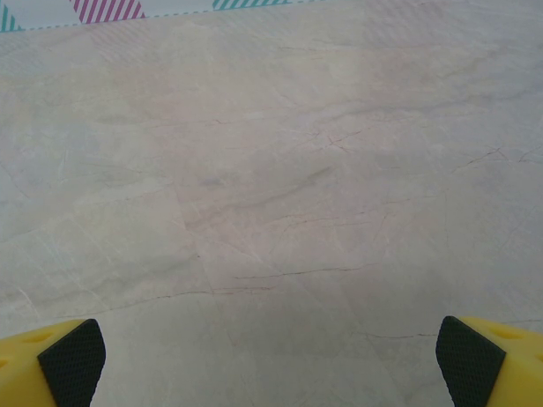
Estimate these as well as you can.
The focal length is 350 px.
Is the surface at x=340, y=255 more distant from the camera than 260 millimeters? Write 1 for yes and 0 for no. 0
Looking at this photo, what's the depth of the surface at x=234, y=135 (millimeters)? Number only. 249
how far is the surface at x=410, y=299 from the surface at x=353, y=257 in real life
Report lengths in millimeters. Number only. 33
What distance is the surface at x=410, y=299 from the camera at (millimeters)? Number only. 162
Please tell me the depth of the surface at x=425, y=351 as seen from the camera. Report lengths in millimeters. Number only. 147
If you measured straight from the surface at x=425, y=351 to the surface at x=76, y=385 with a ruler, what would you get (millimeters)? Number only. 132
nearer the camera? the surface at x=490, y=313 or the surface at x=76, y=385 surface at x=76, y=385
